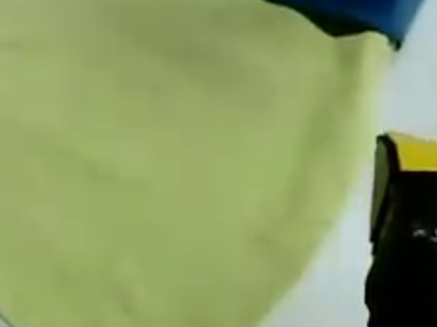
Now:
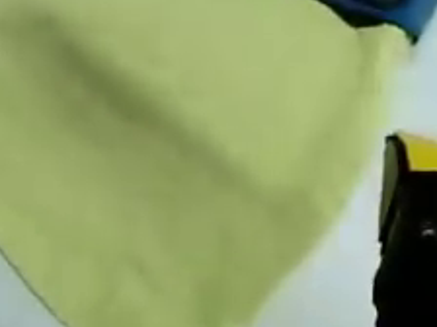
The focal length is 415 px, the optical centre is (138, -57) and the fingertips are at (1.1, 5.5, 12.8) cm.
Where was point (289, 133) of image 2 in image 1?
[273, 149]
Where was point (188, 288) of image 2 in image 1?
[174, 315]
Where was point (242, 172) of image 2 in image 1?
[227, 192]
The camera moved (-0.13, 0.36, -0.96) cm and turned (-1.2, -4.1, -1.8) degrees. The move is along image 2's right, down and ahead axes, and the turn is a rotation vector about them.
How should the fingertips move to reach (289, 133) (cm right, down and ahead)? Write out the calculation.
Same point in image 1: (273, 149)
Lens distortion: too large to triangulate
Estimated depth ≈ 18.2 cm
Right of the camera ≈ 7.5 cm
Down from the camera ≈ 9.5 cm
Offset = (right, down, depth) - fingertips = (7.5, 9.5, 18.2) - (1.1, 5.5, 12.8) = (6.4, 4.0, 5.4) cm
Would the fingertips close on that exact spot? no
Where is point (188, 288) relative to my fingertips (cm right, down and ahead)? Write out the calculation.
Same point in image 1: (174, 315)
Lens distortion: too large to triangulate
Estimated depth ≈ 12.8 cm
Right of the camera ≈ 2.1 cm
Down from the camera ≈ 14.6 cm
Offset = (right, down, depth) - fingertips = (2.1, 14.6, 12.8) - (1.1, 5.5, 12.8) = (1.0, 9.1, 0.0) cm
Would the fingertips close on that exact spot? no
